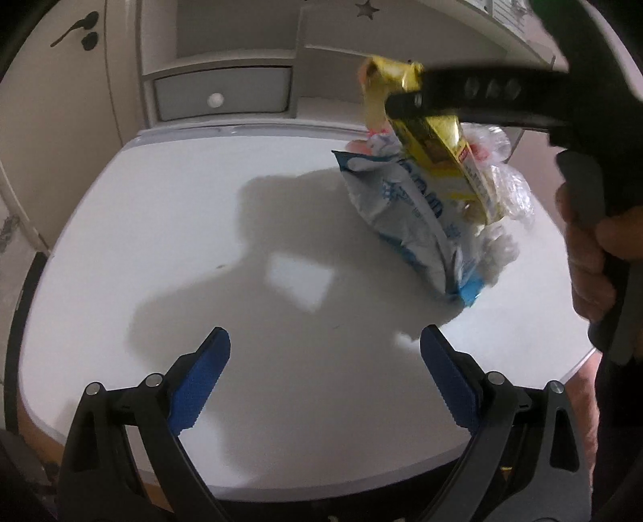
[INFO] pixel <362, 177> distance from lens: 7.1 in.
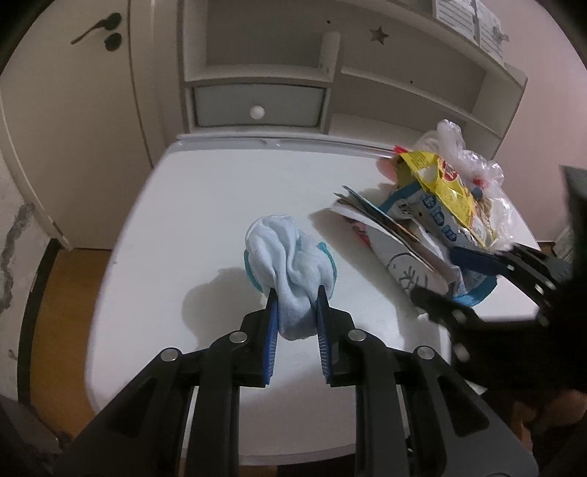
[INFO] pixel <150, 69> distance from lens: 13.4 in.
